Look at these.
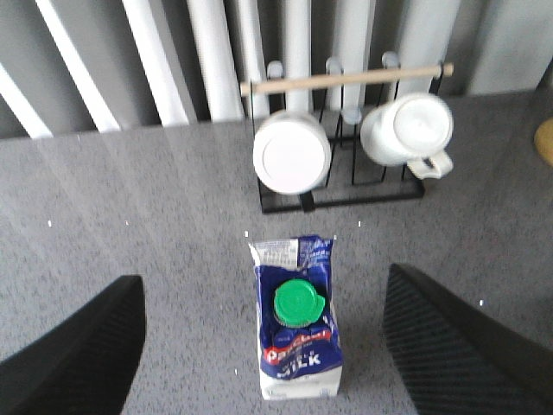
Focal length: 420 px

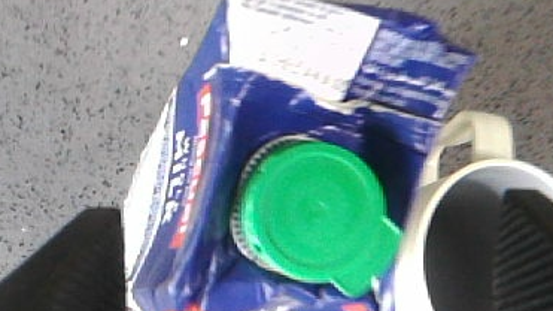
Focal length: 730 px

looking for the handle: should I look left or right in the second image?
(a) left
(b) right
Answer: b
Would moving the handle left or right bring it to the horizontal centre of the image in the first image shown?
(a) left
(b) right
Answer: a
